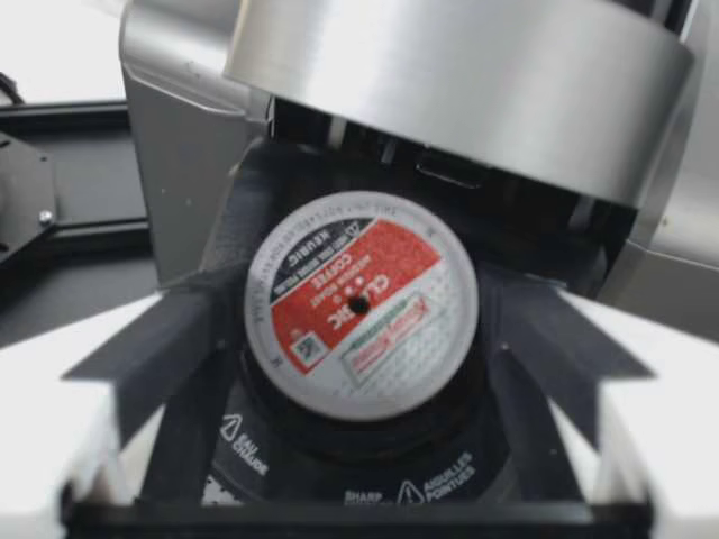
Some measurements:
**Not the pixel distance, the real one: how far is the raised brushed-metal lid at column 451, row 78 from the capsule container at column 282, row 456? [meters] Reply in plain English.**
As the crow flies, the raised brushed-metal lid at column 451, row 78 to the capsule container at column 282, row 456 is 0.097 meters.

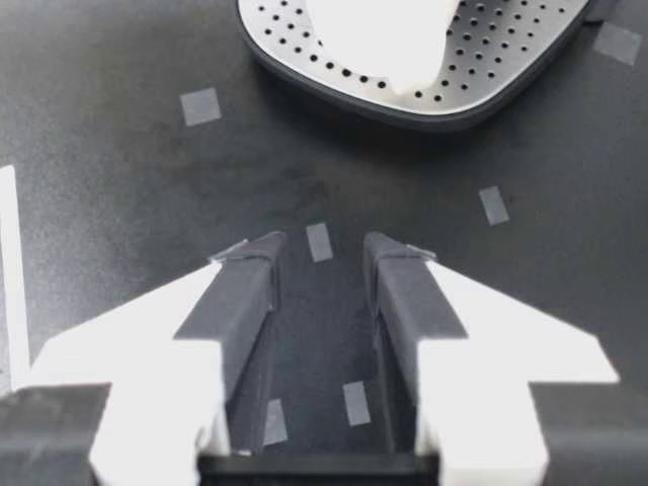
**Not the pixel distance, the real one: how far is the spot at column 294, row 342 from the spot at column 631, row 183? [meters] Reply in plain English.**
As the crow flies, the spot at column 294, row 342 to the spot at column 631, row 183 is 0.187 meters.

